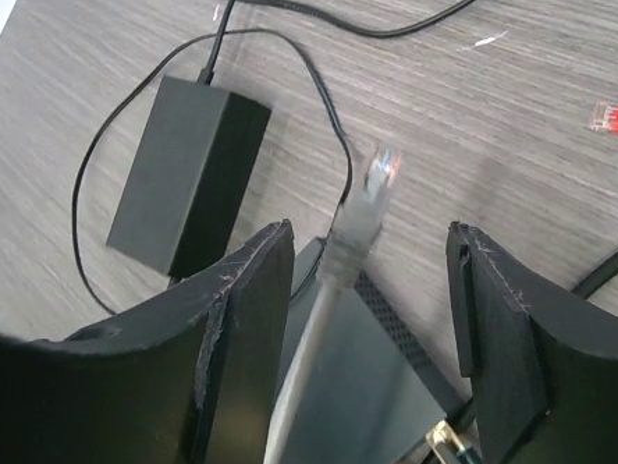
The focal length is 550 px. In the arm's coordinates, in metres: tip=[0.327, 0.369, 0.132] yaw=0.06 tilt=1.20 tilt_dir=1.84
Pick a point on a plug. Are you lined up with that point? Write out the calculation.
Plug: pixel (379, 174)
Going straight down, the gripper lands at: (487, 277)
Gap right in the image ≈ 0.000 m
Gap up in the image ≈ 0.020 m
Image right, in the arm's axes = (cos(yaw), sin(yaw)) = (cos(0.06), sin(0.06)) = (0.998, 0.060)
Image up, in the arm's axes = (-sin(yaw), cos(yaw)) = (-0.060, 0.998)
Move = gap right × image right + gap up × image up = 0.000 × (0.998, 0.060) + 0.020 × (-0.060, 0.998) = (-0.001, 0.020) m
New position = tip + move = (0.327, 0.369) + (-0.001, 0.020) = (0.326, 0.389) m
Length of the move = √((-0.001)² + 0.020²) = 0.02002 m
Lined up (within 0.02 m)? 0.02002 ≥ 0.02, so no
